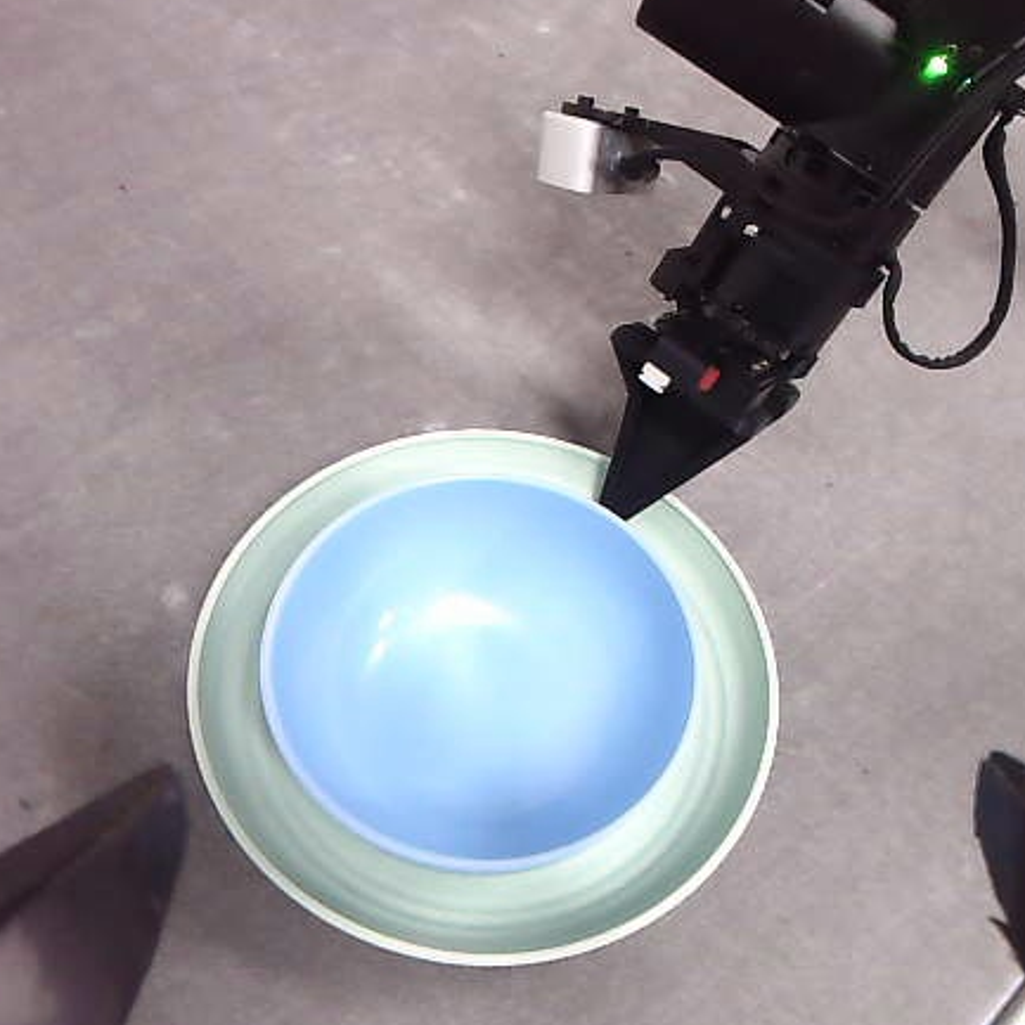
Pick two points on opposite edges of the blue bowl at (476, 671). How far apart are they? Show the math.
Actual size ≈ 14.0 cm
Opposite edges: (261, 674), (692, 674)
Apparent size = 692 - 261 = 431 px
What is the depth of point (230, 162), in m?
0.525
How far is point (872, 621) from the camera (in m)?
0.433
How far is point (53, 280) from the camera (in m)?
0.466
